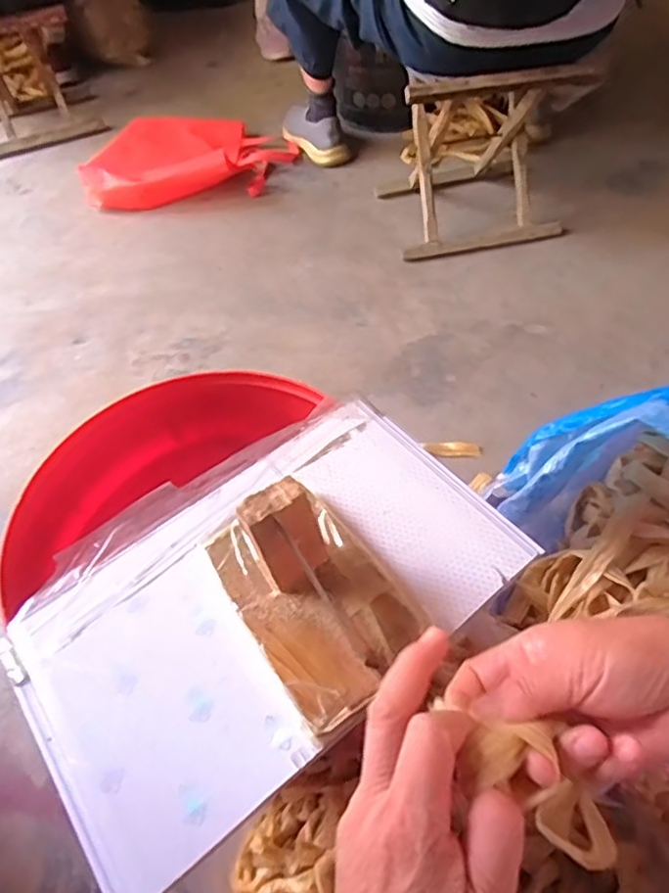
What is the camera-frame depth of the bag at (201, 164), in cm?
138.9
